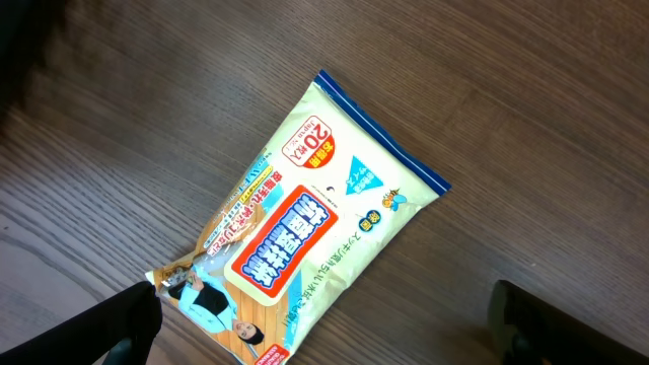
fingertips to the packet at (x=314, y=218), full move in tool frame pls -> left: 0.6 cm; down: 6.5 cm; forward: 14.7 cm
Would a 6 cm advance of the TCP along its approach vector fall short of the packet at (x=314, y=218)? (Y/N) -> Y
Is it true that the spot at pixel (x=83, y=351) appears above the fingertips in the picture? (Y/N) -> N
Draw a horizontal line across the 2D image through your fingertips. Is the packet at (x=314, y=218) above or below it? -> above
